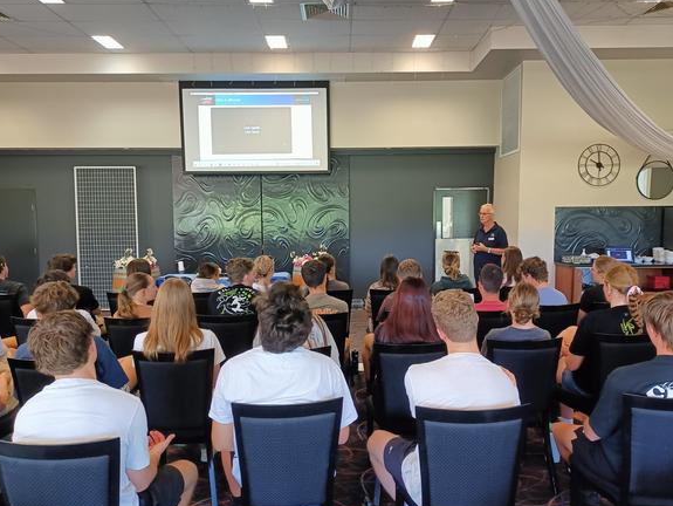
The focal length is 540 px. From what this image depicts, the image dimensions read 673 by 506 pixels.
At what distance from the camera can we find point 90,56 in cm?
787

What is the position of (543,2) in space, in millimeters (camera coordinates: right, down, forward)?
(1400, -1687, 3634)

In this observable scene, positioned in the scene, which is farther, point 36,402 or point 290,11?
point 290,11

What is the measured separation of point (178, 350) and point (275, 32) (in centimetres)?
532

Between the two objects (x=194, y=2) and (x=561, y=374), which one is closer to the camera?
(x=561, y=374)

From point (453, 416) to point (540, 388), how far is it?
1.32 metres

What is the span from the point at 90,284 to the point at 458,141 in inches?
256

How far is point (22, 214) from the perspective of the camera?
9.13 metres

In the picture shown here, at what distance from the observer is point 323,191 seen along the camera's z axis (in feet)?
29.5

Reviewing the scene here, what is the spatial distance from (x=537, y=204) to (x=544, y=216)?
0.64ft

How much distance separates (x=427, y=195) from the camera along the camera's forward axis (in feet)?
30.1

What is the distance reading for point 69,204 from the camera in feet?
29.9

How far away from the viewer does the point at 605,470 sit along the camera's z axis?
7.18 feet

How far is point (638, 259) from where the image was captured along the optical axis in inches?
298

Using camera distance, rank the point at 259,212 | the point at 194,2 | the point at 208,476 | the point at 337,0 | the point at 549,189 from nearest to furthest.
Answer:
the point at 208,476
the point at 337,0
the point at 194,2
the point at 549,189
the point at 259,212

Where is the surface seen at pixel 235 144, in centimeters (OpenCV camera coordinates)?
(-157, -169, 843)

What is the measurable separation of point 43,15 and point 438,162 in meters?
5.98

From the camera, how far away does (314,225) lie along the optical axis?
9.02 m

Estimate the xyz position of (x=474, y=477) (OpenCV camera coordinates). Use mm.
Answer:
(493, 799, 1891)

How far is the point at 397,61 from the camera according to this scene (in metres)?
7.89

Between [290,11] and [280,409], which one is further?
[290,11]

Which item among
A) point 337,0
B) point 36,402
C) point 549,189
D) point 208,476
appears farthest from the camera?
point 549,189

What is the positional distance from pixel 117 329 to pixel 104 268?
601 cm
